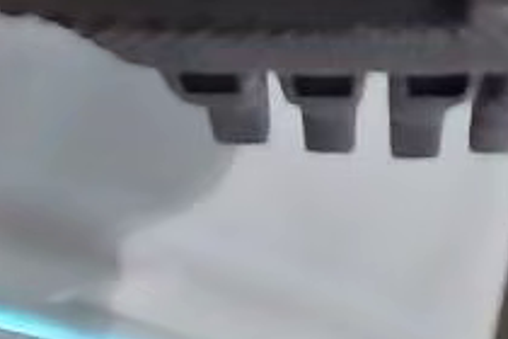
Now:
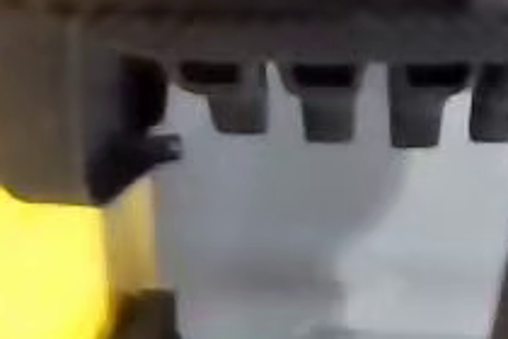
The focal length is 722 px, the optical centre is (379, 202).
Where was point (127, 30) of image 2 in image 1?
on the gripper
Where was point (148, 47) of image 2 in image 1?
on the gripper
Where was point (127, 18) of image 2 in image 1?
on the gripper
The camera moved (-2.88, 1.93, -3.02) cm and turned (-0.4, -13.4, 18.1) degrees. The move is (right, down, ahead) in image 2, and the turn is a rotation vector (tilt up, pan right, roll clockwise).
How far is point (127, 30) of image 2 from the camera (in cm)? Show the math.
Same point in image 1: it moves with the camera, so can't triangulate
Estimated depth ≈ 7.0 cm
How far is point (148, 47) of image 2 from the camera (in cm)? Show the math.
Same point in image 1: it moves with the camera, so can't triangulate
Estimated depth ≈ 7.4 cm
